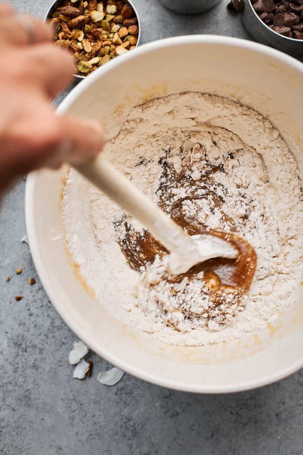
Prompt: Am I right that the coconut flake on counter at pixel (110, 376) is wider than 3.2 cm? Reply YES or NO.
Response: NO.

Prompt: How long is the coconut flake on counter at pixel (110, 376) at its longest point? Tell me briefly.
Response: I'd say 2.6 cm.

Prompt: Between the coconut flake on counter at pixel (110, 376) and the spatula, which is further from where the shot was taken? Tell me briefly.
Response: The coconut flake on counter, it's more distant.

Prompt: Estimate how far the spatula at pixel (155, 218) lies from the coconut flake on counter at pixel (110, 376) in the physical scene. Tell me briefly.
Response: About 18.6 cm, straight-line.

